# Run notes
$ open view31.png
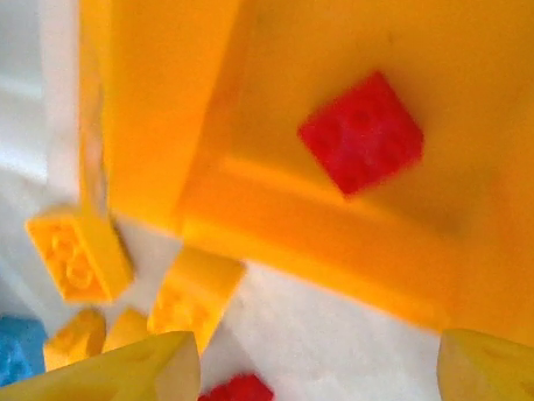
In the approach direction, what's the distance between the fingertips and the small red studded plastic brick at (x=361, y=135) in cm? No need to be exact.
7 centimetres
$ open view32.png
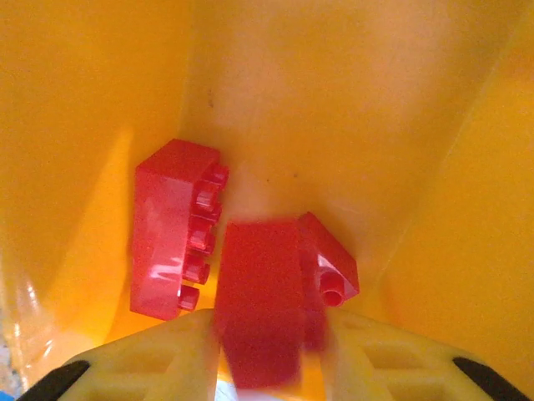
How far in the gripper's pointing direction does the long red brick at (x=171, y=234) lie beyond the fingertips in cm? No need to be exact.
2 centimetres
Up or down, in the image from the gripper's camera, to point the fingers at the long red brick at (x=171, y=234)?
Up
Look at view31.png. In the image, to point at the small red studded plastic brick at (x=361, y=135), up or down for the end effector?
Up
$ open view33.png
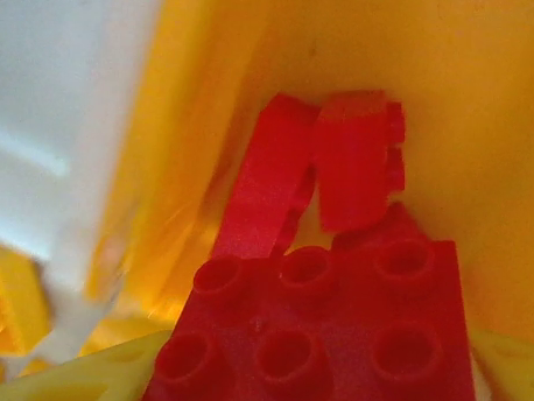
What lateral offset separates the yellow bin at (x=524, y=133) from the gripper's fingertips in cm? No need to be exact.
Right: 7 centimetres
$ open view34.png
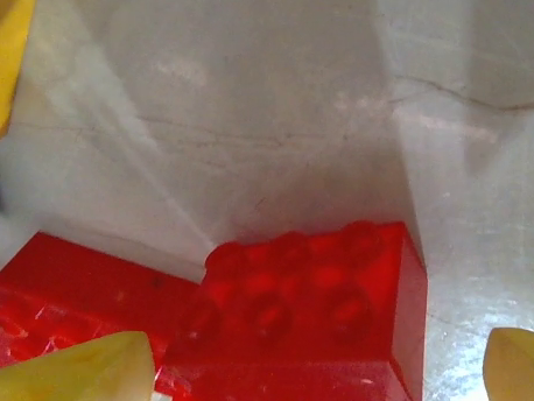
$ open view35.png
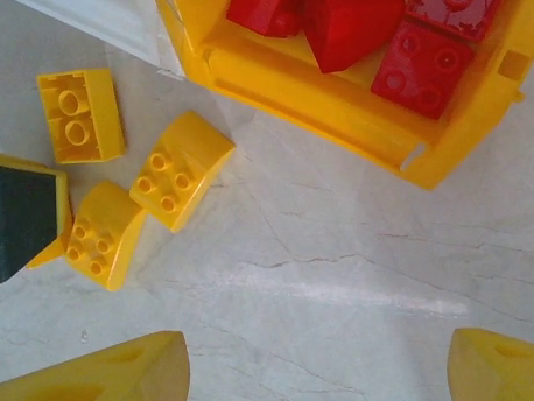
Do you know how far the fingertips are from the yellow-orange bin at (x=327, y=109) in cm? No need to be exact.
11 centimetres
